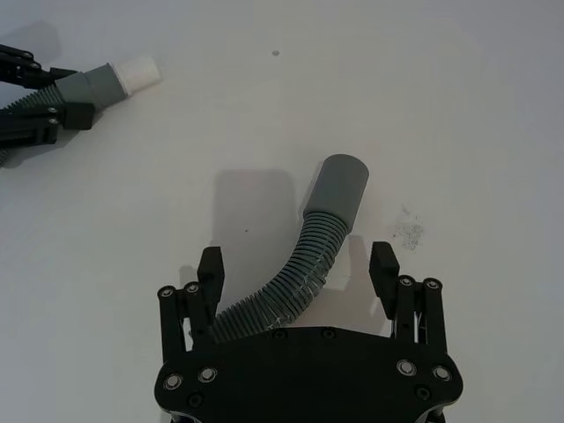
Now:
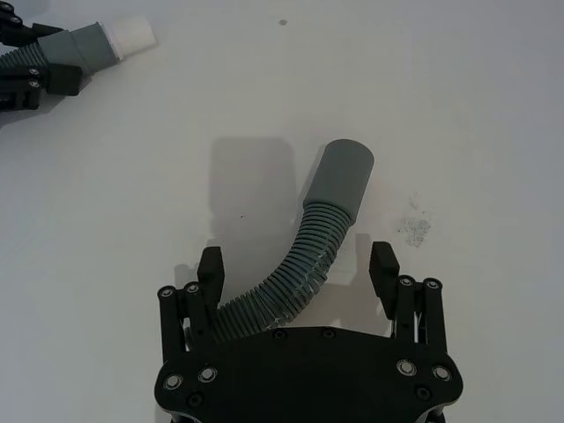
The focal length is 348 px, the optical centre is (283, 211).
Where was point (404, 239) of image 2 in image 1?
[399, 243]
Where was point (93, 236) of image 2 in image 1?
[107, 256]
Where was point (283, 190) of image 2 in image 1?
[283, 204]
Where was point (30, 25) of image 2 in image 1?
[48, 70]
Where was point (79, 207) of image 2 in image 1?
[94, 230]
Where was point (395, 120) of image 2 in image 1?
[384, 134]
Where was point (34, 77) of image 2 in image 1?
[53, 114]
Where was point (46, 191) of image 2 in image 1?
[63, 217]
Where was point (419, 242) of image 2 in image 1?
[414, 246]
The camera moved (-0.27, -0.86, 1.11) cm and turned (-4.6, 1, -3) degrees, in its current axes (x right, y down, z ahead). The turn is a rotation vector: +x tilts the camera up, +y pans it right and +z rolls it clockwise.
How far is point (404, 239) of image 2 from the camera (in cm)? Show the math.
Match in image 1: (399, 243)
Lens distortion: small
With the camera's turn undone = (399, 243) rotated by (4.6, -1, 3) degrees = (391, 221)
Shift in y = 221 - 239 = -18 px
Pixels from centre = 221 - 211 = 10 px
Depth = (focal length * move down - pixels from centre * move ahead) / shift = (348 * (-0.86) - 10 * 1.11) / (-18) = (-299.28 - 11.1) / (-18) = -310.38 / (-18) = 17.2 cm
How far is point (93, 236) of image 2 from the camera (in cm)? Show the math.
Match in image 1: (107, 256)
Lens distortion: small
With the camera's turn undone = (107, 256) rotated by (4.6, -1, 3) degrees = (99, 219)
Shift in y = 219 - 236 = -17 px
Pixels from centre = 219 - 211 = 8 px
Depth = (focal length * move down - pixels from centre * move ahead) / shift = (348 * (-0.86) - 8 * 1.11) / (-17) = (-299.28 - 8.88) / (-17) = -308.16 / (-17) = 18.1 cm
